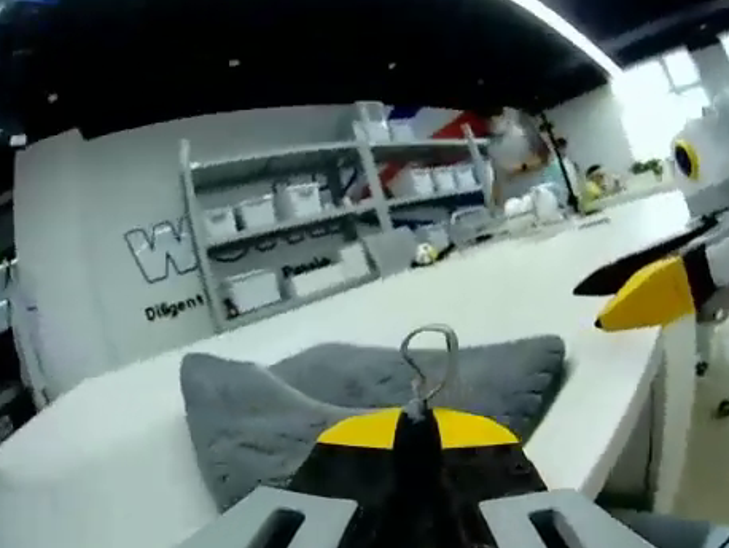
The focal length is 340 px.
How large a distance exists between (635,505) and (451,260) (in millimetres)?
1133

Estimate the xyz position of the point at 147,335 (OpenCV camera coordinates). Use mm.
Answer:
(-1813, 508, 2333)

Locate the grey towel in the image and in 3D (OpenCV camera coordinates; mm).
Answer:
(376, 383), at (8, 92, 276)

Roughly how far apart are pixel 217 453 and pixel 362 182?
3506 mm

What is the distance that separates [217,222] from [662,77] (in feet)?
21.009

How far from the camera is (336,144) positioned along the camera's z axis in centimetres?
273.3

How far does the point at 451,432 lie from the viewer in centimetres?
9.1

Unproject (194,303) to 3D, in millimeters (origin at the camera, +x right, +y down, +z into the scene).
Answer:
(-1439, 253, 2586)

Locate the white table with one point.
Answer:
[535, 287]

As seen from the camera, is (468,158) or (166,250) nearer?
(166,250)

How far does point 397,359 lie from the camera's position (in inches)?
12.67

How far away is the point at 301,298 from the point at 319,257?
73.4 cm

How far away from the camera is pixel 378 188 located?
2.785m

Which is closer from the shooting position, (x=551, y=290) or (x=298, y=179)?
(x=551, y=290)

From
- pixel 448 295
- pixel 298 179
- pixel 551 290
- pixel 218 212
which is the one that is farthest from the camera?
pixel 298 179

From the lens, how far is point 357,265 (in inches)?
113.65

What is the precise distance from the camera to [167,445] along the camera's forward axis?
0.260 m

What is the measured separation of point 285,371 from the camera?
388 mm

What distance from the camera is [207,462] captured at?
6.13 inches

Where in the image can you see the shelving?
[328,223]
